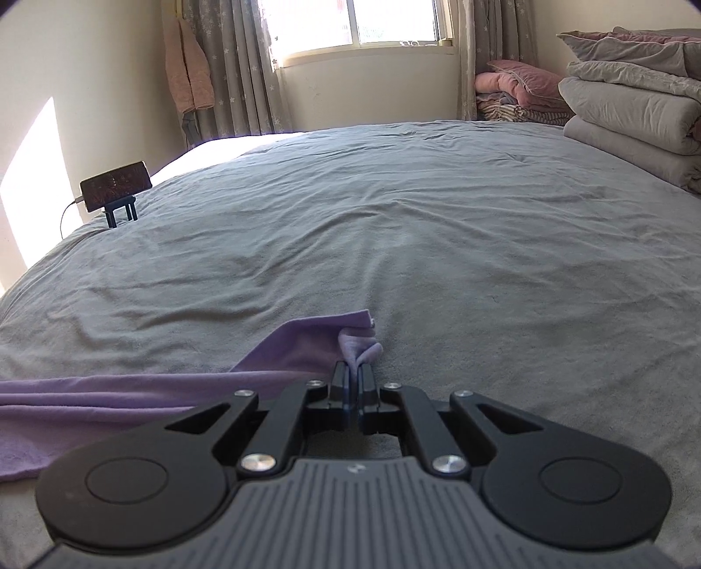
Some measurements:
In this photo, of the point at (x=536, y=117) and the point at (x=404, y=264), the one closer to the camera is the point at (x=404, y=264).
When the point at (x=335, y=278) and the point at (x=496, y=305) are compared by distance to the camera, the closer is the point at (x=496, y=305).
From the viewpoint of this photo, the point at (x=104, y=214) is 63.5 cm away.
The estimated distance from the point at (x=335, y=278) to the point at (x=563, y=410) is 19.5 cm.
